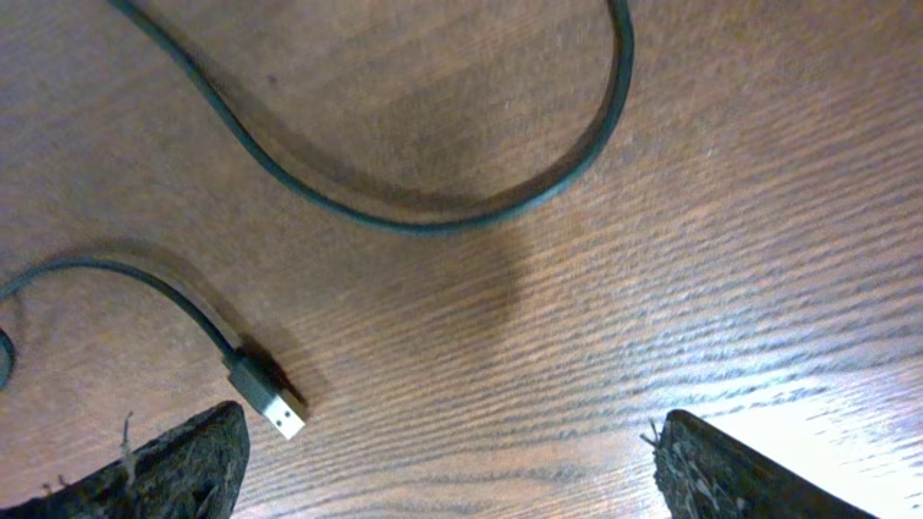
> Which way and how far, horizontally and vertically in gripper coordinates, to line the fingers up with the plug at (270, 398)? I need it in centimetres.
6.1cm left and 3.4cm down
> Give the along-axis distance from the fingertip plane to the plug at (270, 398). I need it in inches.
1.9in
